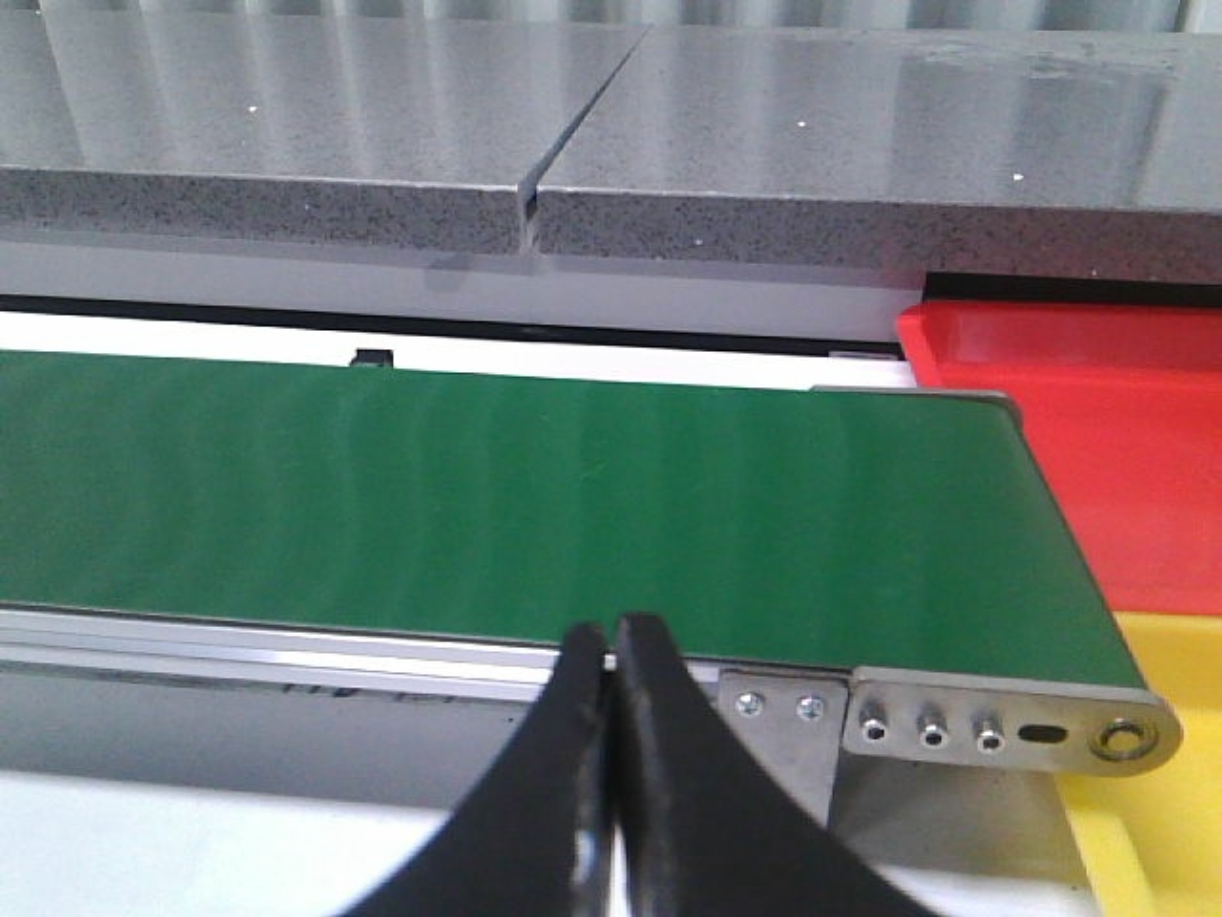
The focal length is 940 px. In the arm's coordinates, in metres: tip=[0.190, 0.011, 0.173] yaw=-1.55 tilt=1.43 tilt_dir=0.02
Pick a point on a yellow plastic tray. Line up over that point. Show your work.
Yellow plastic tray: at (1148, 831)
Where the gripper would land: below the picture
Offset right in the picture ≈ 0.162 m
Offset up in the picture ≈ 0.109 m
Picture right, in the arm's axes = (cos(yaw), sin(yaw)) = (cos(-1.55), sin(-1.55)) = (0.021, -1.000)
Picture up, in the arm's axes = (-sin(yaw), cos(yaw)) = (1.000, 0.021)
Move = offset right × picture right + offset up × picture up = 0.162 × (0.021, -1.000) + 0.109 × (1.000, 0.021) = (0.112, -0.160) m
Target = tip + move = (0.190, 0.011) + (0.112, -0.160) = (0.302, -0.149) m
Distance to move = √(0.112² + (-0.160)²) = 0.195 m
Lined up to begin with (within 0.02 m)? 0.195 ≥ 0.02, so no
